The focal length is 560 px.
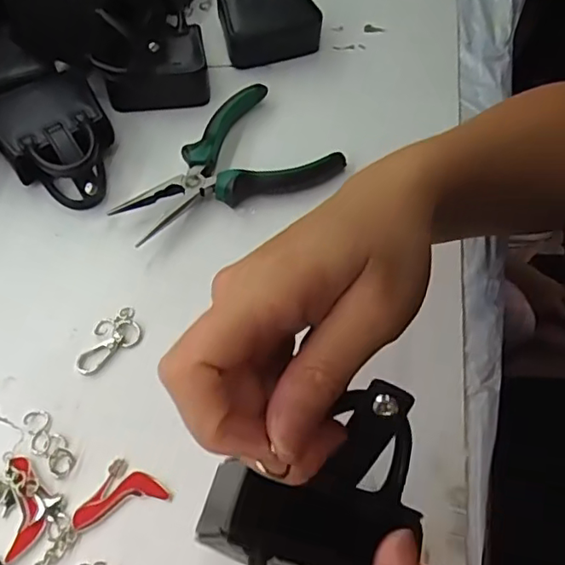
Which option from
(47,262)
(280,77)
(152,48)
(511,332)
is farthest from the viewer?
(511,332)

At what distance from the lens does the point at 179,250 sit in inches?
14.07

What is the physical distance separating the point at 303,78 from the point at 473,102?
5.48 inches

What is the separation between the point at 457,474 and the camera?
29.8cm

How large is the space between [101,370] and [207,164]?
0.152m

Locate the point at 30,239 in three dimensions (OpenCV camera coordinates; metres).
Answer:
(-0.166, -0.029, 0.362)

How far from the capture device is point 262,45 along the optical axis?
429 millimetres

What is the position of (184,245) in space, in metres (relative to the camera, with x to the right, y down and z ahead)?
(-0.063, -0.024, 0.360)

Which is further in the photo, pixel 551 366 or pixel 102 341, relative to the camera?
pixel 551 366

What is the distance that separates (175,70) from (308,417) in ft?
1.005

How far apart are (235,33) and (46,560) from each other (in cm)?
36.1

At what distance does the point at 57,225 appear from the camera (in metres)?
0.365

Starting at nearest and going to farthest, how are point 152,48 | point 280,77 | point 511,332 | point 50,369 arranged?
point 50,369 → point 152,48 → point 280,77 → point 511,332

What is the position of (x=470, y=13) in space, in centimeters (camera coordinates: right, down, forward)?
(16.3, -23.4, 48.0)

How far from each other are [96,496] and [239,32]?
33.0 cm

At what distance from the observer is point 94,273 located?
1.143 feet

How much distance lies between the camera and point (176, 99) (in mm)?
414

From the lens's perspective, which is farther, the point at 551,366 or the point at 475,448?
the point at 551,366

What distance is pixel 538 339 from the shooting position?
956mm

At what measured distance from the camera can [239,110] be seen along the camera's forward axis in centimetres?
40.8

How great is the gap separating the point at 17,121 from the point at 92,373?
182 millimetres

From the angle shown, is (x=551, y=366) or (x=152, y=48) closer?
(x=152, y=48)

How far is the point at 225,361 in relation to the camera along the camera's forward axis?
6.60 inches
